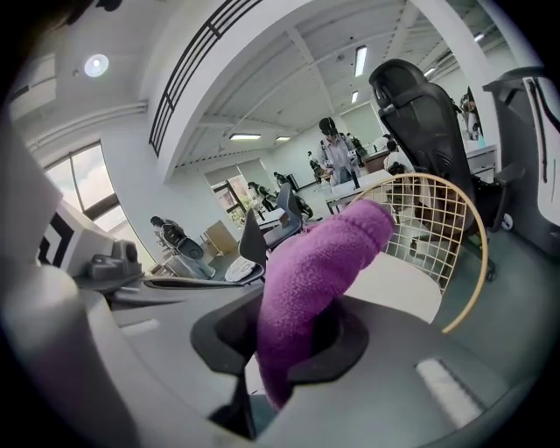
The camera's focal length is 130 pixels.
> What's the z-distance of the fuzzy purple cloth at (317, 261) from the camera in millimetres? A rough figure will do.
The depth is 64 millimetres.
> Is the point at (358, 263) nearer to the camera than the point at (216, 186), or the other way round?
Pretty sure it's the point at (358, 263).
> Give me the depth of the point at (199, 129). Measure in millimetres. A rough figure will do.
About 1994 millimetres.
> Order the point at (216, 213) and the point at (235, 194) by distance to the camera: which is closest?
The point at (216, 213) is the nearer one.
